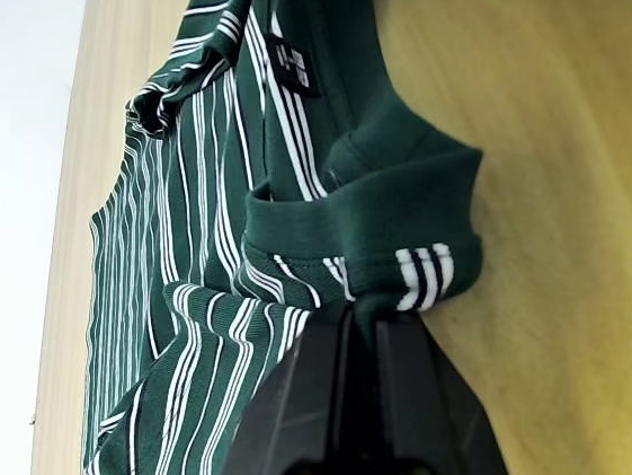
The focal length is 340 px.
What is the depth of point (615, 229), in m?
0.083
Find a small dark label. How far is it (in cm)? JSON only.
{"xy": [292, 66], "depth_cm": 12.2}
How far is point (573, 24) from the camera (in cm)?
9.3
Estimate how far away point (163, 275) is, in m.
0.230
